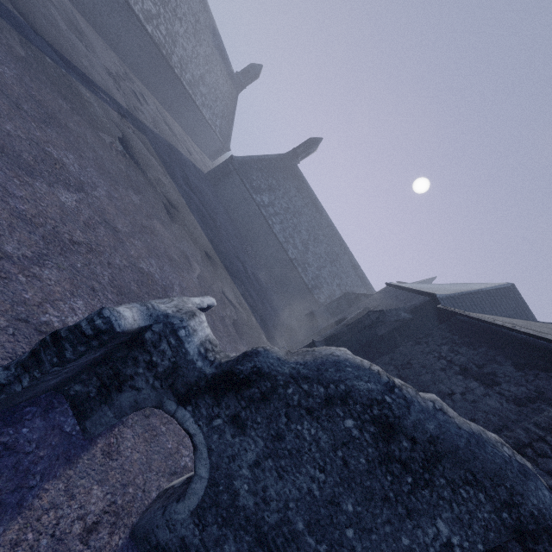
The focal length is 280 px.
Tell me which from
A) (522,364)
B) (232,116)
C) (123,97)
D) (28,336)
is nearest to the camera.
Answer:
(28,336)

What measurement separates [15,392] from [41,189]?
15.1 feet

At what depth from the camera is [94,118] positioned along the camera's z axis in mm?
9984

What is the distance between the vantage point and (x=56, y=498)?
306cm

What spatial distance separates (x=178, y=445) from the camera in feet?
16.6

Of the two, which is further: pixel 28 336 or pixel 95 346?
pixel 28 336

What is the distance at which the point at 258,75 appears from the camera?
1531 inches

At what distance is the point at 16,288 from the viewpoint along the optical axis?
3.96 m

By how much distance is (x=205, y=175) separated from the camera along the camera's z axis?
27344mm

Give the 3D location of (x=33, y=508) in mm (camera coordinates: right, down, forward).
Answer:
(-2502, 2395, 2844)

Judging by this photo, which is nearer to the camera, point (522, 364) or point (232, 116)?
point (522, 364)

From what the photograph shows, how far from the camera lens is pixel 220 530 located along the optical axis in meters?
3.36

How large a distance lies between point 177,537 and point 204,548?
37cm

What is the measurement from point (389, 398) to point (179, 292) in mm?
6825

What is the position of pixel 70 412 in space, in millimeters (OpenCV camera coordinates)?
(-2745, 1825, 3684)

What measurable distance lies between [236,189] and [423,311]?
2128 centimetres

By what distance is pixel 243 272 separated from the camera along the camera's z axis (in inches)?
722

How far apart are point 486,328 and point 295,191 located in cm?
2568

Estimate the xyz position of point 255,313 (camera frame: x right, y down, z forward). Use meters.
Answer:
(-1.12, 2.07, 15.21)

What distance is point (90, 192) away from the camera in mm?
7086

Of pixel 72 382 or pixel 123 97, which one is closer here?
pixel 72 382

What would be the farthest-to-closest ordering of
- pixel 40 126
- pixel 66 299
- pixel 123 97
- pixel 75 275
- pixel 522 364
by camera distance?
pixel 123 97, pixel 40 126, pixel 522 364, pixel 75 275, pixel 66 299

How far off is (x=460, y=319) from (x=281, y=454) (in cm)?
880
